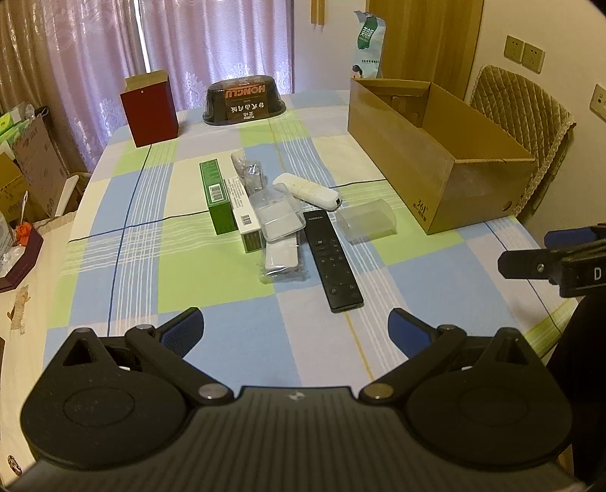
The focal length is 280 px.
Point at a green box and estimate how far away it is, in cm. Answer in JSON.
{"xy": [217, 198], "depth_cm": 36.1}
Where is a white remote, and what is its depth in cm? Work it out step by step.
Position in the image: (310, 192)
Edge pixels: (275, 178), (340, 203)
Apparent span = √((340 − 275)² + (203 − 178)²) = 70 px
Actual span ≈ 11.3 cm
Distance = focal length × actual span / apparent span = 280 × 11.3 / 70 = 45.2 cm
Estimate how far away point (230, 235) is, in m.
0.39
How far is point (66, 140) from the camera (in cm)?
120.6
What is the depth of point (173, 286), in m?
0.33
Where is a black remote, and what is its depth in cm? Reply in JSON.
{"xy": [344, 296], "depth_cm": 30.8}
